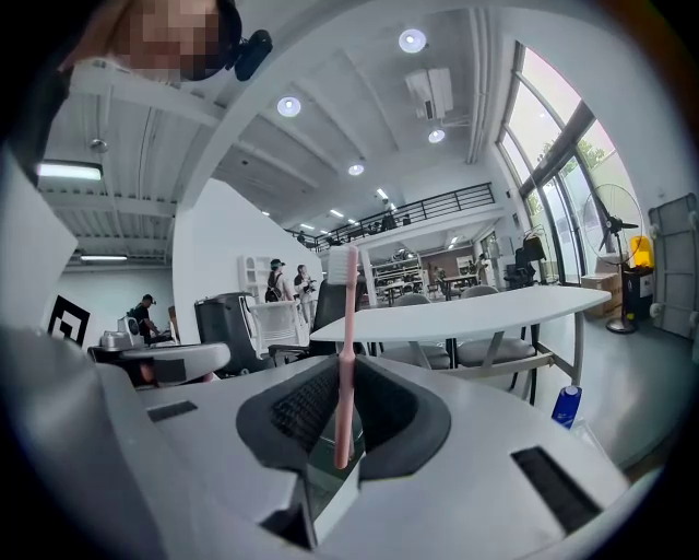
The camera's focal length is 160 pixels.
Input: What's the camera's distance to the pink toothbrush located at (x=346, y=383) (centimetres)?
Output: About 9.7 centimetres from the camera.
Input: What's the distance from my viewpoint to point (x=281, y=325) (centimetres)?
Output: Point (x=281, y=325) sits about 148.5 centimetres away.
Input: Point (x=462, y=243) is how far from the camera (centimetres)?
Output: Point (x=462, y=243) sits about 522.1 centimetres away.
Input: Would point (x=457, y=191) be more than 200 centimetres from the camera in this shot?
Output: Yes.
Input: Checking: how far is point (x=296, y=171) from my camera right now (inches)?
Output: I'd estimate 214.8 inches.
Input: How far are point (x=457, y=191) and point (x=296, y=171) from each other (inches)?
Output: Estimated: 226.6 inches.
